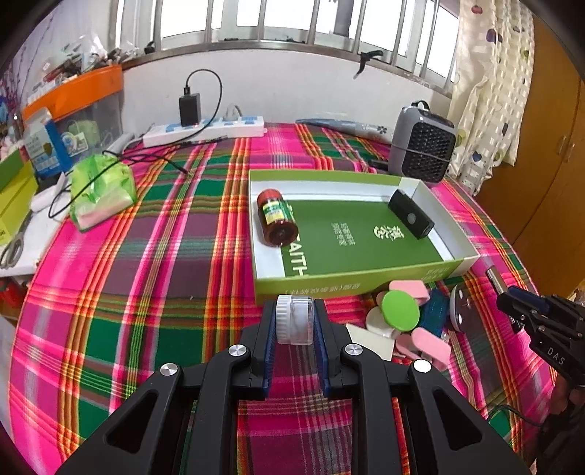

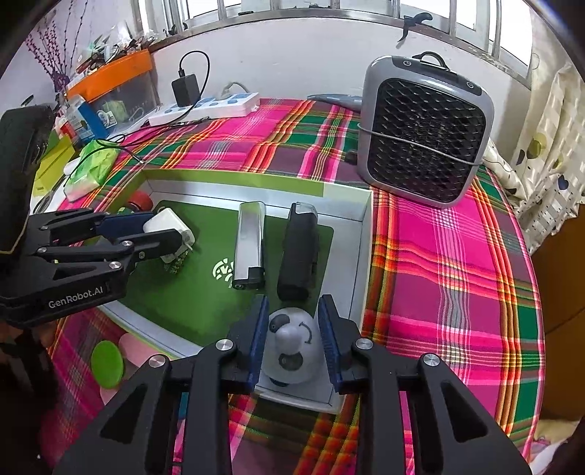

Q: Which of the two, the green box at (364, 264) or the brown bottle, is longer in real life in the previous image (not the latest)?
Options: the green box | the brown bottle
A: the green box
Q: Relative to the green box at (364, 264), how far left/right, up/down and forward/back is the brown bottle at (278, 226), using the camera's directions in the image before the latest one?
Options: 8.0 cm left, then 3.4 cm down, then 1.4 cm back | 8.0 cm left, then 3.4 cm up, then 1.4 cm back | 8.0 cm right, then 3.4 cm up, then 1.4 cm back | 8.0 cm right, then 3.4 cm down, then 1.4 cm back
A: 8.0 cm left, then 3.4 cm up, then 1.4 cm back
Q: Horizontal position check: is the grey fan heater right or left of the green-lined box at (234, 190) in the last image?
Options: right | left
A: right
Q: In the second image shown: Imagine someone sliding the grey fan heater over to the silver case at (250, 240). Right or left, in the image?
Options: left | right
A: left
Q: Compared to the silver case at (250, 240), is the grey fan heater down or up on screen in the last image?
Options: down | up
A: up
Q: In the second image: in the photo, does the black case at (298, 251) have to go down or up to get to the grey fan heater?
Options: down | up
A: up
